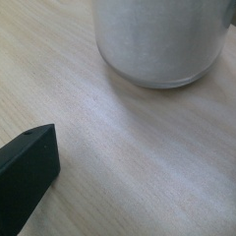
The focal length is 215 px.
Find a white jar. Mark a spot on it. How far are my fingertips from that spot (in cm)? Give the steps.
Where the fingertips would meet: pixel (159, 130), depth ≈ 11.2 cm
White jar: pixel (162, 39), depth ≈ 11.0 cm
Forward = object depth − fingertip depth = 11.0 − 11.2 = -0.2 cm
Right of the fingertips ≈ 0.2 cm
Down from the fingertips ≈ -4.7 cm
Total distance = √(forward² + right² + down²) = √((-0.2)² + 0.2² + (-4.7)²) = 4.7 cm
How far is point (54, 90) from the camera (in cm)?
15.1
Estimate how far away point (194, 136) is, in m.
0.135
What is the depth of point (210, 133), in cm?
13.6
